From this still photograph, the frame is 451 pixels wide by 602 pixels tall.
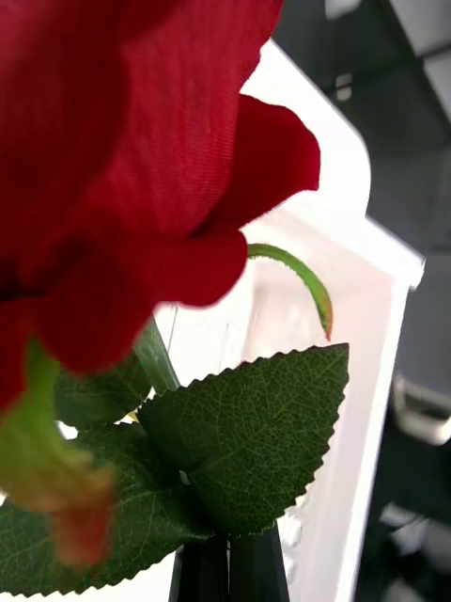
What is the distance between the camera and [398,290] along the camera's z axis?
0.200 m

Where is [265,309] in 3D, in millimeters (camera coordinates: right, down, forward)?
(33, 6, 277)

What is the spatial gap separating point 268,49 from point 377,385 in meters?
0.255

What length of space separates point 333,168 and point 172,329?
8.96 inches

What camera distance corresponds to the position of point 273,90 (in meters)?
0.287

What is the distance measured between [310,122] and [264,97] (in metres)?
0.060

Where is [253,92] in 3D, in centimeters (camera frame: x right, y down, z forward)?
(2.4, -15.7, 27.4)

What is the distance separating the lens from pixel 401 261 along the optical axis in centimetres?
19.2

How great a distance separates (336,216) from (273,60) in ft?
0.645

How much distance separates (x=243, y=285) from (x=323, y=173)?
0.145 metres

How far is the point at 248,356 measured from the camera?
0.278m

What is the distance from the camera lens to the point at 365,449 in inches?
8.25

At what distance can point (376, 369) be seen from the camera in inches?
8.10

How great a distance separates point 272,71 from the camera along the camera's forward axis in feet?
0.933

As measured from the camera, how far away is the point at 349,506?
212mm

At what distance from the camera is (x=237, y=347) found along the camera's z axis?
27.9cm

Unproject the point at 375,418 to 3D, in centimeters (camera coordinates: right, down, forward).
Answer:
(8.9, 6.7, 21.1)
